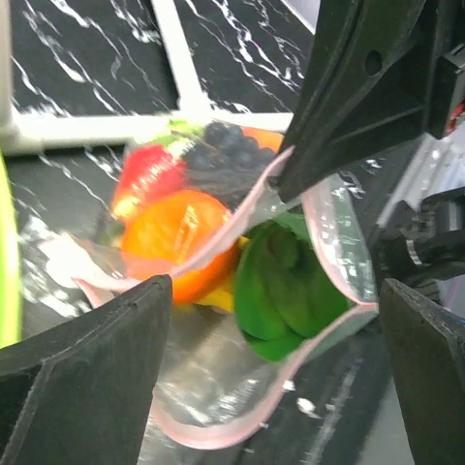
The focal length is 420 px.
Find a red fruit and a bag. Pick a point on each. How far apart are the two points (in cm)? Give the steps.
Red fruit: at (152, 178), depth ~ 32.4 cm
Bag: at (203, 199), depth ~ 29.9 cm
Offset in the image plane ~ 4.8 cm
Depth offset = 32.4 - 29.9 = 2.5 cm
Distance = sqrt(offset in the image plane**2 + depth offset**2) = sqrt(4.8**2 + 2.5**2) = 5.4 cm
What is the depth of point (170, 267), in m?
0.268
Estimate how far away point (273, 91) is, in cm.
56.5
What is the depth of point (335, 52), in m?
0.171
